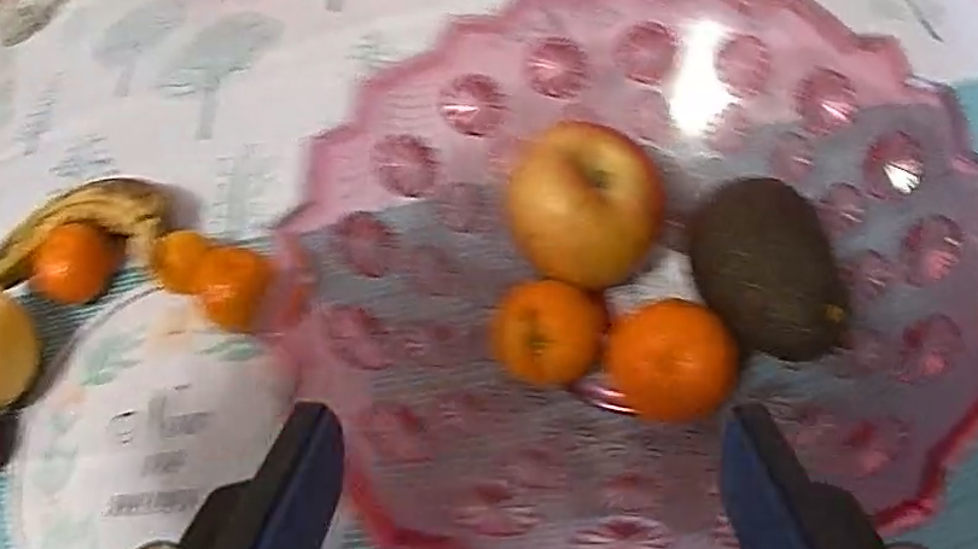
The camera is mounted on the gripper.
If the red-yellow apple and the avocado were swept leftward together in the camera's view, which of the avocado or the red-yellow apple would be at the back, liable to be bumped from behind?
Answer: the avocado
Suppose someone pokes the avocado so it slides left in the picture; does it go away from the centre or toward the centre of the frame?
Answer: toward the centre
